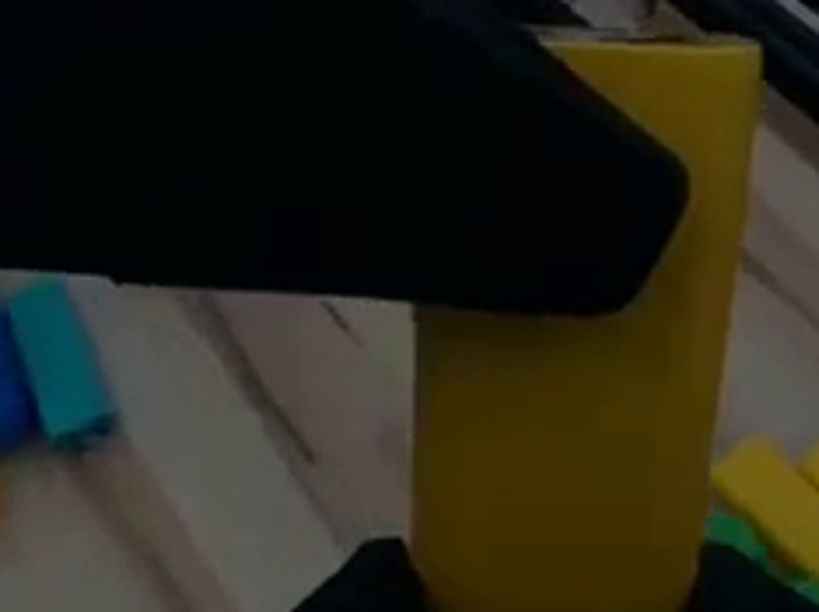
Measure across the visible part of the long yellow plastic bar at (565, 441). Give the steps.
Physical size ≈ 2.3 cm
Opposite edges: (414, 421), (709, 461)
Apparent size = √((709 − 414)² + (461 − 421)²) = 298 px
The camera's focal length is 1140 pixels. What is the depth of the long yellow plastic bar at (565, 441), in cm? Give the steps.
Distance = focal length × physical size ÷ apparent size = 1140 × 2.3 ÷ 298 = 8.8 cm
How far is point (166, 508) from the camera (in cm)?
41.7
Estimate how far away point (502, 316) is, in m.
0.084
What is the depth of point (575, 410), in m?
0.086
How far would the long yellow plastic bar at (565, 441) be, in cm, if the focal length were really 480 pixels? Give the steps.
Distance = focal length × physical size ÷ apparent size = 480 × 2.3 ÷ 298 = 3.7 cm
